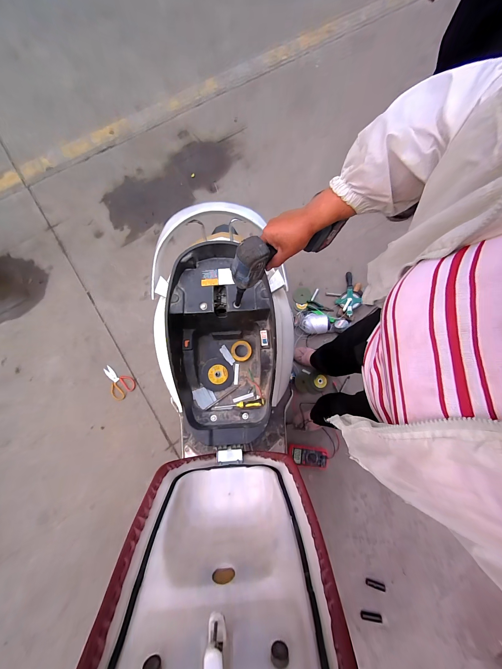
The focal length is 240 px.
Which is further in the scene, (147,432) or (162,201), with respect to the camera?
(162,201)

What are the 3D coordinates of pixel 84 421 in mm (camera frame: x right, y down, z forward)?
(-853, 446, 1254)

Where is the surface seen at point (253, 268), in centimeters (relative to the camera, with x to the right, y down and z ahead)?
(0.4, -11.9, 44.1)

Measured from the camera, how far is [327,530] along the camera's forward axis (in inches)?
41.85

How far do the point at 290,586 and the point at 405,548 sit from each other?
972 mm

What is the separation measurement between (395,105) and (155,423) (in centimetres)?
137.0

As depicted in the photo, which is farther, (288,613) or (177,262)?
(177,262)

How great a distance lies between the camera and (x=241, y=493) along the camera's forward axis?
0.617m

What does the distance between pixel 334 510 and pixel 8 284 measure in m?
2.218

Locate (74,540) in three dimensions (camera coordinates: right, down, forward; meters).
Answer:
(-0.793, 0.927, 1.098)

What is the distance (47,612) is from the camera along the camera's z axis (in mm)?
1028

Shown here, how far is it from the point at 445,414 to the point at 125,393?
4.521ft

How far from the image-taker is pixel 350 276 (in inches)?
55.40

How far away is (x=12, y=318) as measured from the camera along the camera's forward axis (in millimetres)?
1389

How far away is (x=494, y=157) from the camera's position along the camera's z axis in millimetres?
221

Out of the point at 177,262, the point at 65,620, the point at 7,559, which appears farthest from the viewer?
the point at 7,559

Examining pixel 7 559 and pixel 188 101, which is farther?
pixel 188 101

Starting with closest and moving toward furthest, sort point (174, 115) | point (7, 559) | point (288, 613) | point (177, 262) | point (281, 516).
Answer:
point (288, 613) < point (281, 516) < point (177, 262) < point (7, 559) < point (174, 115)

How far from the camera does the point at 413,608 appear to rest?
39.59 inches

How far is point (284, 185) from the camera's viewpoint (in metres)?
1.571

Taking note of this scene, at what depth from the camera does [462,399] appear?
0.195 meters

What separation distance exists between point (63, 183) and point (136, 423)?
1617 mm

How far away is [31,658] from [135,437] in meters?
0.872
